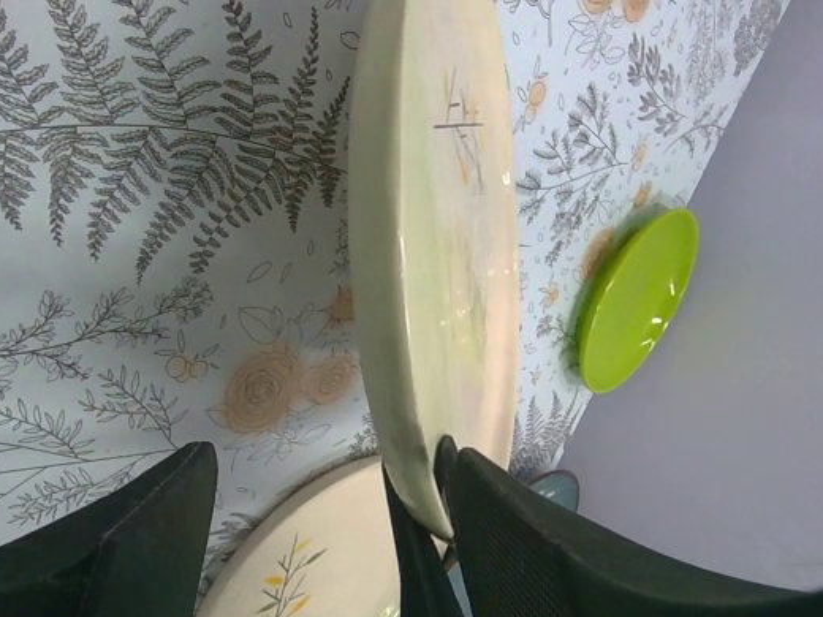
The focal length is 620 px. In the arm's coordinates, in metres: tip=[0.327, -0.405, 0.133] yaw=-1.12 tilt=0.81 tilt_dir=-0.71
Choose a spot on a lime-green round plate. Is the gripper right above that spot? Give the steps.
Lime-green round plate: pixel (638, 291)
Going straight down, the gripper lands at: (117, 311)
Error right in the image ≈ 0.396 m
Error up in the image ≈ -0.107 m (as if seen from straight overhead; perspective puts the point's pixel above the landing spot)
Image right, in the arm's axes = (cos(yaw), sin(yaw)) = (cos(-1.12), sin(-1.12)) = (0.436, -0.900)
Image up, in the arm's axes = (-sin(yaw), cos(yaw)) = (0.900, 0.436)
Move = error right × image right + error up × image up = 0.396 × (0.436, -0.900) + (-0.107) × (0.900, 0.436) = (0.076, -0.403) m
Target = tip + move = (0.327, -0.405) + (0.076, -0.403) = (0.403, -0.808) m
Length of the move = √(0.076² + (-0.403)²) = 0.410 m
Lined up (within 0.02 m)? 0.410 ≥ 0.02, so no
